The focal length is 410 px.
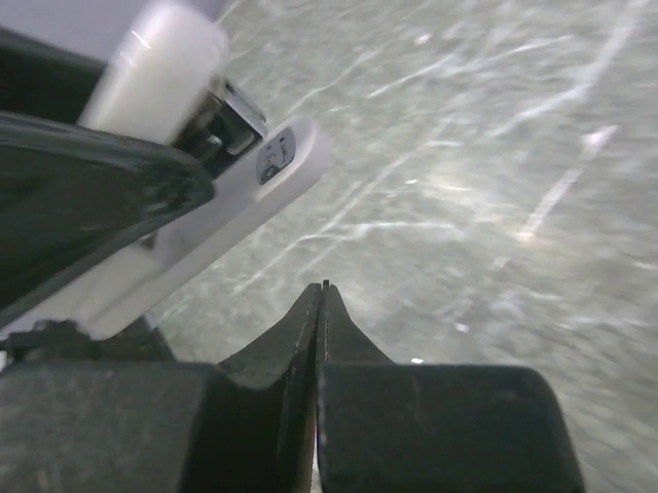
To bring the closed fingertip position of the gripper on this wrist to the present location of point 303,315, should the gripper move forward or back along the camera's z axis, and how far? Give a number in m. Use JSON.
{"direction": "back", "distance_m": 0.038}

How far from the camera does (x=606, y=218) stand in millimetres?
264

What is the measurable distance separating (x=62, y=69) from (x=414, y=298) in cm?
27.4

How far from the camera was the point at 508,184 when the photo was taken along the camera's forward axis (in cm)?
30.3

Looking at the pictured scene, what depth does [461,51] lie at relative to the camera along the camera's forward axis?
1.125 ft

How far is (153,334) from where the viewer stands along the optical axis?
0.505m

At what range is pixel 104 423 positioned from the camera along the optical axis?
3.1 centimetres

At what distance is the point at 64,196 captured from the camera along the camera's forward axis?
0.090m

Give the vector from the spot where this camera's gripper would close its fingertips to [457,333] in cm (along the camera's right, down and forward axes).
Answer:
(9.6, 4.9, 15.4)

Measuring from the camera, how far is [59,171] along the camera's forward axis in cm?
8.6

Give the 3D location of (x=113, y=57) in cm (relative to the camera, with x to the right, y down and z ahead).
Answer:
(-30.2, -25.4, 54.1)

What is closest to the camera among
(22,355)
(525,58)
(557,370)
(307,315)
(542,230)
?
(307,315)

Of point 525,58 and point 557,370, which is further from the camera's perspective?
point 525,58

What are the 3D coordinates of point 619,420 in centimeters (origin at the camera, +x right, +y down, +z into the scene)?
(17.1, 10.7, 24.2)

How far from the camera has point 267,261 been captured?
0.422 meters

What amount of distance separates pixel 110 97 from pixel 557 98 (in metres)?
0.305

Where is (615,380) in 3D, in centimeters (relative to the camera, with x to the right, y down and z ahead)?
(17.2, 8.4, 24.7)

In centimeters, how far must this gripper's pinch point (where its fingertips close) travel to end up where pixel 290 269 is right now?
25.7

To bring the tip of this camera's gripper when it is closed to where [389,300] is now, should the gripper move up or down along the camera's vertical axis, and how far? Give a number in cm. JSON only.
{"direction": "down", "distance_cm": 2.8}

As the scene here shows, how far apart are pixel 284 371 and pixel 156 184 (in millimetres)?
54

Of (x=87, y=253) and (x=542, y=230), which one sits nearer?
(x=87, y=253)

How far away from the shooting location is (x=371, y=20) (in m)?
0.403

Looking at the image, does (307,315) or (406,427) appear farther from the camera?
(307,315)

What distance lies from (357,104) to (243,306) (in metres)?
0.238

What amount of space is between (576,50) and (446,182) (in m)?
0.131

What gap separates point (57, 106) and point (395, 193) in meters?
0.274

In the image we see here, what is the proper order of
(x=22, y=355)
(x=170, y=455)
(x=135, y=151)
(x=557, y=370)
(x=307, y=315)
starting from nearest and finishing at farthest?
(x=170, y=455), (x=135, y=151), (x=307, y=315), (x=557, y=370), (x=22, y=355)
